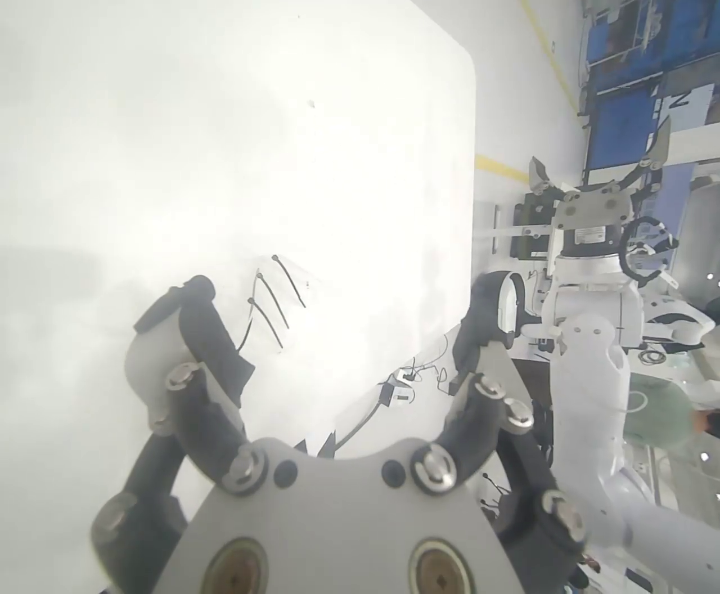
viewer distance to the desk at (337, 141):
323 mm
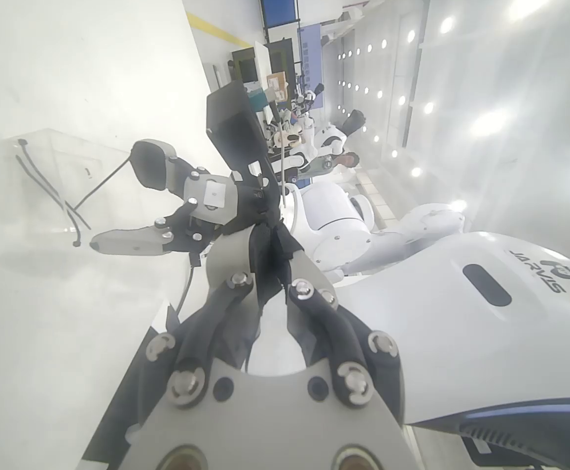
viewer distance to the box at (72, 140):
237 mm
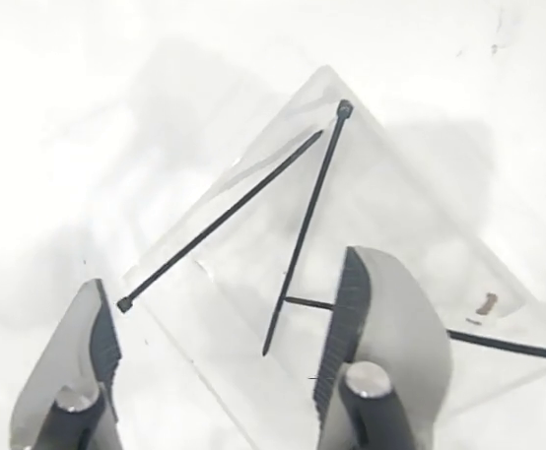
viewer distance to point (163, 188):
186 mm
